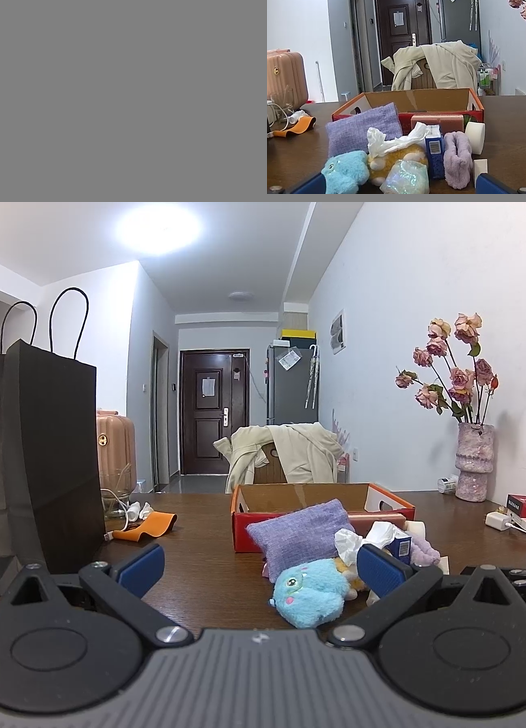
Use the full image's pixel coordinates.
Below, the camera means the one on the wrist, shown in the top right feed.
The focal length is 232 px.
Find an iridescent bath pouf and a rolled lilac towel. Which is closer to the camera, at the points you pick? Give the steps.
Iridescent bath pouf: pixel (406, 183), depth ≈ 28.4 cm
Rolled lilac towel: pixel (458, 160), depth ≈ 31.6 cm
Compare the depths: 28.4 < 31.6
Answer: iridescent bath pouf
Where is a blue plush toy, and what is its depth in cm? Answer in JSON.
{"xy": [344, 176], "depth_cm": 32.3}
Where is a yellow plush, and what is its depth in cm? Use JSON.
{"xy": [401, 157], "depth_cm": 34.2}
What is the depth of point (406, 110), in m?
0.71
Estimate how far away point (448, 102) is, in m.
0.68
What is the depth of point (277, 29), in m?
2.87
